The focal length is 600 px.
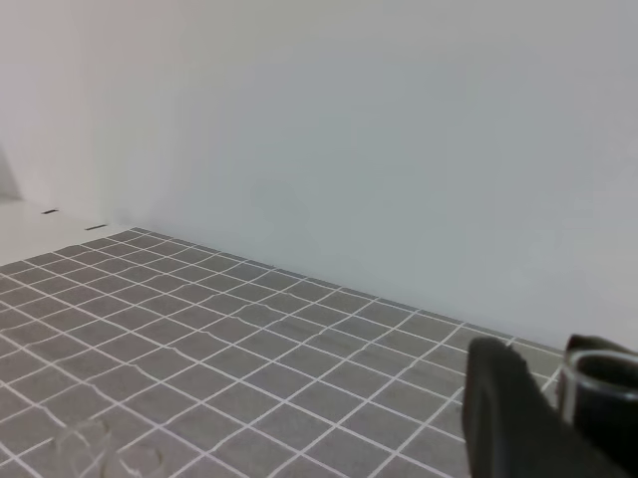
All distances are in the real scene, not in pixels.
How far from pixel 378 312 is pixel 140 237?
38.7 centimetres

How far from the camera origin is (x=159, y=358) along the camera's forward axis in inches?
20.03

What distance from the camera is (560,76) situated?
1.540ft

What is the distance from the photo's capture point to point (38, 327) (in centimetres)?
56.6

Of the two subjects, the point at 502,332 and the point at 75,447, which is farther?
the point at 502,332

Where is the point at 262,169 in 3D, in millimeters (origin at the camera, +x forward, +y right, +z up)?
(691, -52, 98)

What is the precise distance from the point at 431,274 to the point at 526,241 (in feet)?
0.332

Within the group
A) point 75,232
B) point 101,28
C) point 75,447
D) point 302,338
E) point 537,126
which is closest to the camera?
point 75,447

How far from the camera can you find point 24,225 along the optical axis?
0.916 metres

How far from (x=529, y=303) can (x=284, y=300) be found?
23.6 cm

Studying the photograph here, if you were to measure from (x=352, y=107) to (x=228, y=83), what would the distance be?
6.60 inches

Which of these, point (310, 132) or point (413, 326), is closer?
point (413, 326)

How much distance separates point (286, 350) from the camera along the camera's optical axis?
0.521m

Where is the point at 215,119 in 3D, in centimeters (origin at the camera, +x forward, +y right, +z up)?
(71.3, -10.9, 16.1)

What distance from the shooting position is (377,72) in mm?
563

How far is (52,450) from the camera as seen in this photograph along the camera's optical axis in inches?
15.47

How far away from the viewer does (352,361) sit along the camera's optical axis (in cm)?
50.3
